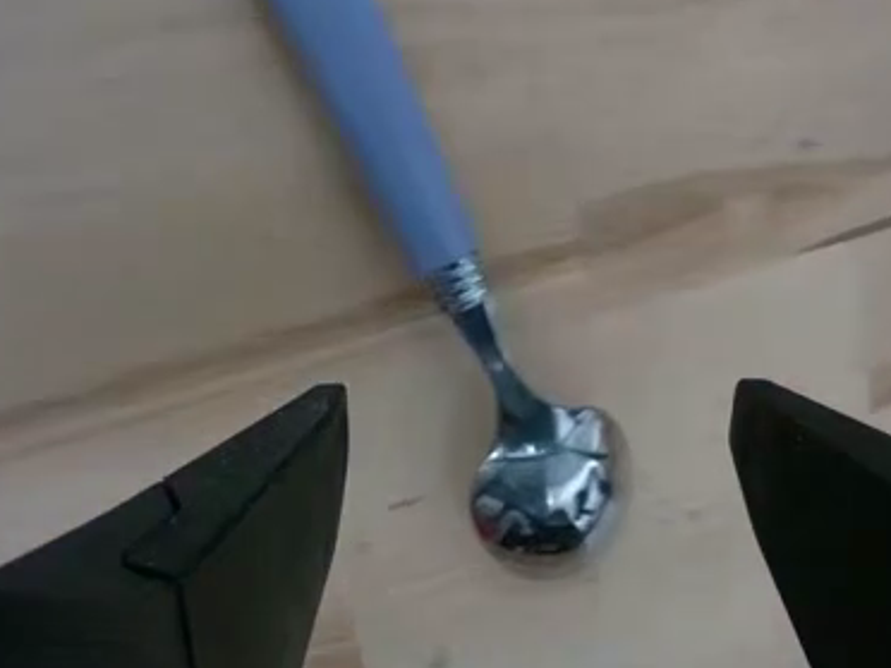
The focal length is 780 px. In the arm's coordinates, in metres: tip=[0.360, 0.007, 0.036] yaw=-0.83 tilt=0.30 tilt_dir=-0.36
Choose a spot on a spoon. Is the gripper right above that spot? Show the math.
Spoon: at (417, 221)
Going straight down, the gripper lands at: (467, 332)
Gap right in the picture ≈ -0.010 m
Gap up in the picture ≈ 0.023 m
Picture right, in the arm's axes = (cos(yaw), sin(yaw)) = (cos(-0.83), sin(-0.83)) = (0.675, -0.738)
Picture up, in the arm's axes = (-sin(yaw), cos(yaw)) = (0.738, 0.675)
Move = gap right * picture right + gap up * picture up = -0.010 * (0.675, -0.738) + 0.023 * (0.738, 0.675) = (0.010, 0.023) m
Target = tip + move = (0.360, 0.007) + (0.010, 0.023) = (0.370, 0.030) m
Length of the move = sqrt(0.010^2 + 0.023^2) = 0.025 m
Lined up (within 0.02 m)? 0.025 >= 0.02, so no
